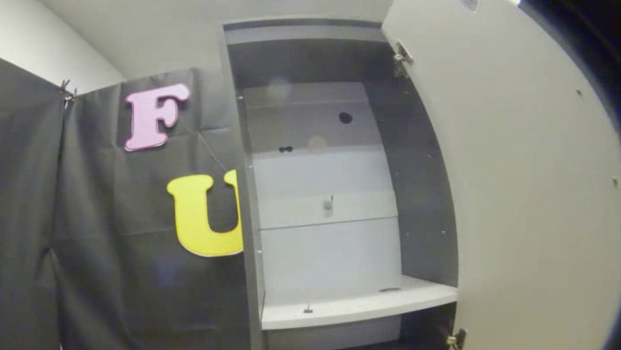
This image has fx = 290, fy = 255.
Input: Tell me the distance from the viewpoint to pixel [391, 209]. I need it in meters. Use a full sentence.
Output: From where the picture was taken, pixel [391, 209] is about 0.733 meters away.
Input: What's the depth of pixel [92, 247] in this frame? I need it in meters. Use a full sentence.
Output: The estimated depth of pixel [92, 247] from the camera is 0.739 meters.
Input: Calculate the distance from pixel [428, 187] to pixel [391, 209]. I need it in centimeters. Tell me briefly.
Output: The Euclidean distance from pixel [428, 187] to pixel [391, 209] measures 18.7 centimeters.
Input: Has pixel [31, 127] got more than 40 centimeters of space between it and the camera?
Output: Yes
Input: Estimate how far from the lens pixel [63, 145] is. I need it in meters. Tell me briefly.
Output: From the lens, pixel [63, 145] is about 0.836 meters away.
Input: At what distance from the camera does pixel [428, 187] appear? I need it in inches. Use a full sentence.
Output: Seen from the camera, pixel [428, 187] lies at a depth of 22.3 inches.
